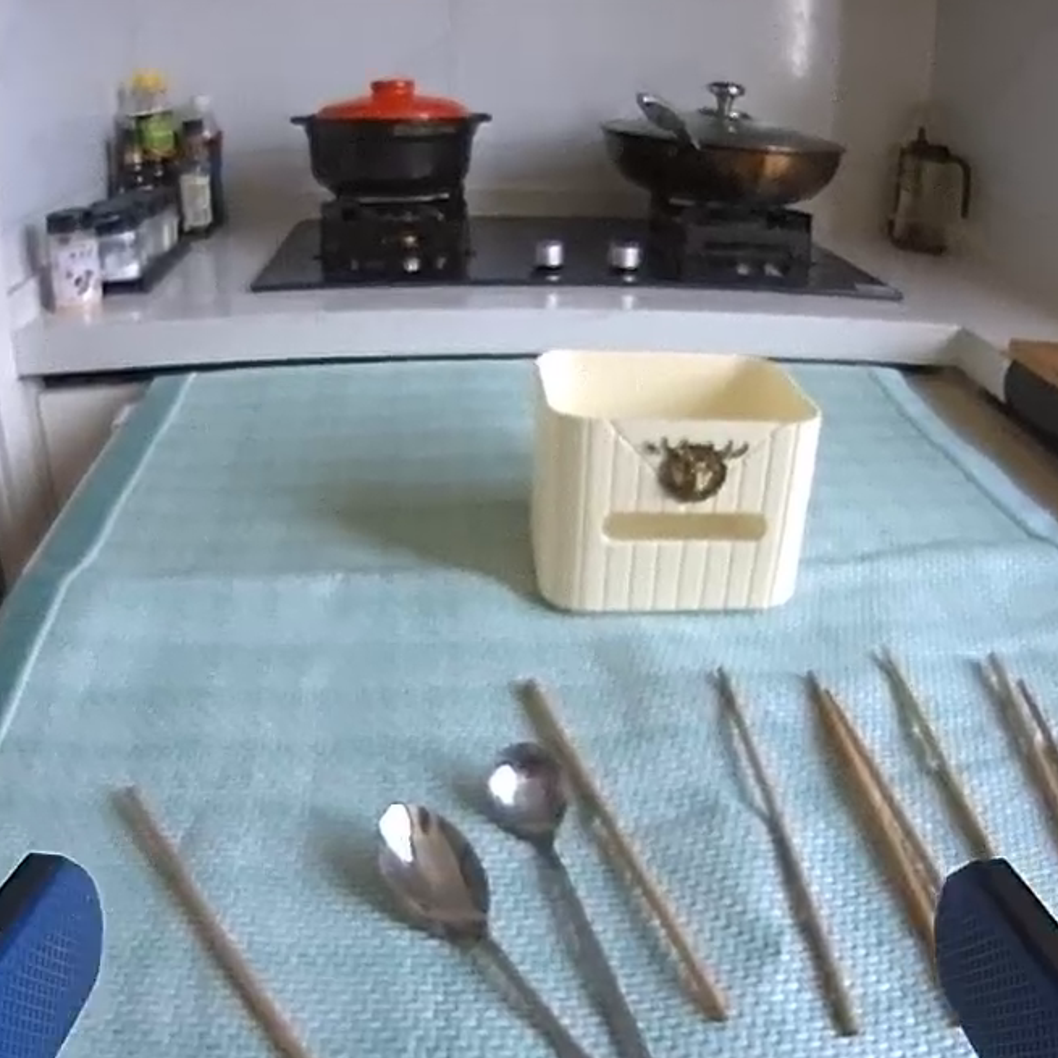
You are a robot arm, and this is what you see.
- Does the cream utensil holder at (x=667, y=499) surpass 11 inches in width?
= Nope.
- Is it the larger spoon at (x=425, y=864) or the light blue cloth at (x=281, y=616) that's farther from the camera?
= light blue cloth
